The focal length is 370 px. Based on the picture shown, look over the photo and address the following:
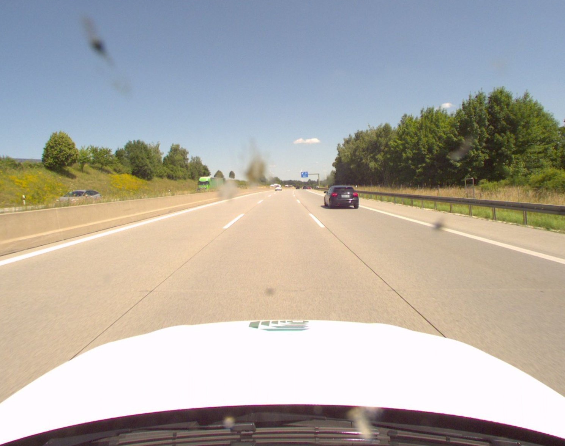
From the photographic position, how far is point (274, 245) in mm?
9299

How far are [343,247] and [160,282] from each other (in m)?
4.55

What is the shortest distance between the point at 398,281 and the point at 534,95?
4657 cm

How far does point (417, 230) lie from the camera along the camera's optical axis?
1215 centimetres

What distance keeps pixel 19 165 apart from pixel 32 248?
53755 millimetres

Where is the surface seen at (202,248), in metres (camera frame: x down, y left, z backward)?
(0.57, 1.93, -8.95)

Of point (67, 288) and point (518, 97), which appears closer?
point (67, 288)

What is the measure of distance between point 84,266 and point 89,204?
6.14 m

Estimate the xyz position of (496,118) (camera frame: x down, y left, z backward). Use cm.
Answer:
(-1138, -2328, -3978)

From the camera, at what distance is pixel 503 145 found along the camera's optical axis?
1521 inches

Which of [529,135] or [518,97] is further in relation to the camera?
[529,135]

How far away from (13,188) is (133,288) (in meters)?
48.9

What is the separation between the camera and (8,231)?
8.48m

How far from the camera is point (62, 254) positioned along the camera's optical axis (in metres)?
8.35

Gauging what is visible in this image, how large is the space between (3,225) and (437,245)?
10.1m

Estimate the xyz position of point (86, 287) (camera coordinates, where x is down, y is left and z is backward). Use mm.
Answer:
(929, 2930, -5569)

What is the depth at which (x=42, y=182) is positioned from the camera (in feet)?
163

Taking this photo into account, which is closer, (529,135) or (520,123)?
(520,123)

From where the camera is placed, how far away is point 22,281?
5.97m

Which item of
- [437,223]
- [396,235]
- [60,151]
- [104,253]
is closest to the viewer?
[104,253]

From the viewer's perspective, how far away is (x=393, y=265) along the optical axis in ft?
23.0

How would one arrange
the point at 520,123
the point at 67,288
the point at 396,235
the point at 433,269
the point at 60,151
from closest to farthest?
the point at 67,288, the point at 433,269, the point at 396,235, the point at 520,123, the point at 60,151

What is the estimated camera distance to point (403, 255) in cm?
796
